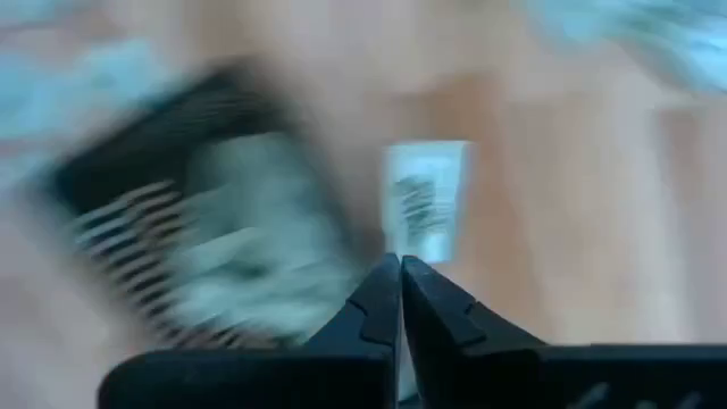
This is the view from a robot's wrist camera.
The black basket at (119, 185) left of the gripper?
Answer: Yes
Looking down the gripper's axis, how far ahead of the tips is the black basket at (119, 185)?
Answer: 9.0 centimeters
